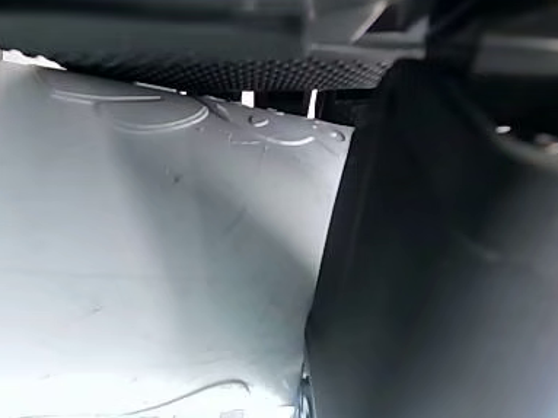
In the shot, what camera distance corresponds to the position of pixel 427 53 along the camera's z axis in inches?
2.08

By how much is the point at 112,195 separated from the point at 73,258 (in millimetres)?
12

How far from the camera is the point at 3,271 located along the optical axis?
6.3cm

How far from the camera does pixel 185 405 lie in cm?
7.3

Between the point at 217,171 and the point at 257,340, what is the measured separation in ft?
0.100

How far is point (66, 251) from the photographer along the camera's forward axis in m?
0.066

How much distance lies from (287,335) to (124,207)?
3.6 centimetres

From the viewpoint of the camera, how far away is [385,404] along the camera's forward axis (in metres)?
0.058

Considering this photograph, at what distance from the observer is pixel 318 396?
7.1cm

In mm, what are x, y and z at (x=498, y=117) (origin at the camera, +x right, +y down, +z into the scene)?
(24, -10, 51)

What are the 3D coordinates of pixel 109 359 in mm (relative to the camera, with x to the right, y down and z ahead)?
(-27, 24, 67)

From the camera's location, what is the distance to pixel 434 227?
4.8cm

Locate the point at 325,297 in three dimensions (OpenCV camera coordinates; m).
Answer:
(0.007, 0.014, 0.069)

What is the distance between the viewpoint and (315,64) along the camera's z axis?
71 millimetres

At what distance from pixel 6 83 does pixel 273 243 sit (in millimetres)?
54

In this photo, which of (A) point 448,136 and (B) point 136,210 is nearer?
(A) point 448,136

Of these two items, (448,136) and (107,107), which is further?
(107,107)

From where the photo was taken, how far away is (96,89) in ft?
0.247

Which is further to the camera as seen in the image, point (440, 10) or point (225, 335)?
point (225, 335)
